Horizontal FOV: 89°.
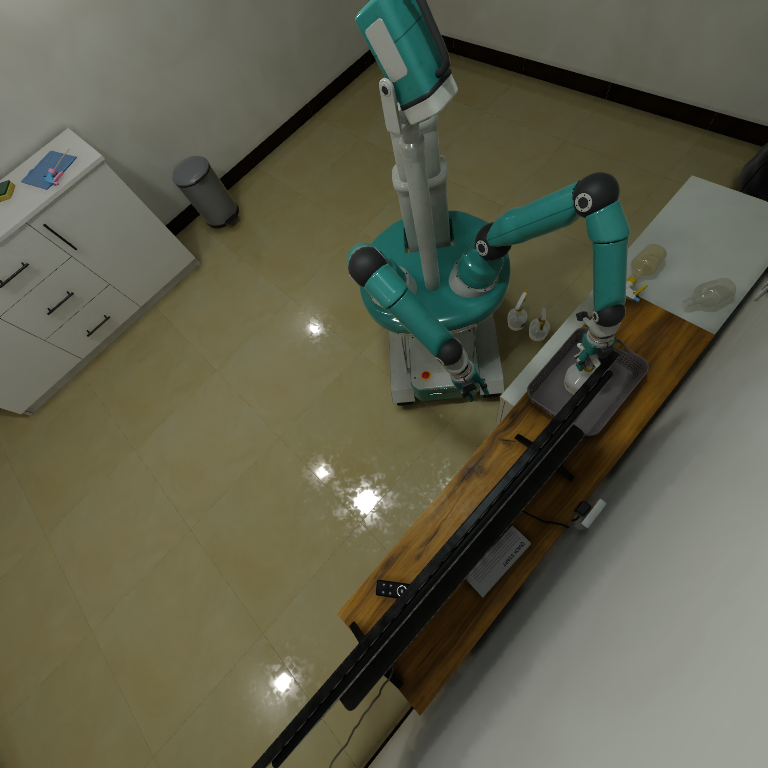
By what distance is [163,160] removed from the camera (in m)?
2.446

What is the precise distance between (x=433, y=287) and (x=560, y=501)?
80.3cm

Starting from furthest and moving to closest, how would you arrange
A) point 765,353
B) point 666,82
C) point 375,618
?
point 666,82 > point 375,618 > point 765,353

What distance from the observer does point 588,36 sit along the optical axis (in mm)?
2255

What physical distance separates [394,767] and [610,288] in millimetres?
1293

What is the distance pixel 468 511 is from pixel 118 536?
1.783 m

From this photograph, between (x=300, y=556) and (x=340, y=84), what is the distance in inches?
129.79

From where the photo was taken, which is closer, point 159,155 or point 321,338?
point 321,338

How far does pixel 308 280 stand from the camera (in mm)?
2355

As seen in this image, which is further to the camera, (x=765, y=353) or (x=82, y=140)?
(x=82, y=140)

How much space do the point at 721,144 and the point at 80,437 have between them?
3.926 m

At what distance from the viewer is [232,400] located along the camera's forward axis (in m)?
2.135

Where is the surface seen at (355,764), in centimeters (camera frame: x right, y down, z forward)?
(-10.4, 138.3, 142.3)

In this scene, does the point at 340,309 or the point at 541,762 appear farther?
the point at 340,309

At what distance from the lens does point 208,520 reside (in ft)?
6.225

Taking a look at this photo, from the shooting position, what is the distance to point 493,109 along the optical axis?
8.530 ft

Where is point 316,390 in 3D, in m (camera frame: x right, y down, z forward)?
(-0.354, 0.034, 2.053)

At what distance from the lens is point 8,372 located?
2136 mm

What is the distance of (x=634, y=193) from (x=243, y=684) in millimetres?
3016

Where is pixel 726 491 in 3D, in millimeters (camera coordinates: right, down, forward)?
(412, 129, 471)

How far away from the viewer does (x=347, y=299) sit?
224.1 cm

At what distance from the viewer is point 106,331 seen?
2.390 m

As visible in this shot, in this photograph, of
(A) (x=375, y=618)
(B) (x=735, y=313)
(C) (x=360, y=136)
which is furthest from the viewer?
(C) (x=360, y=136)
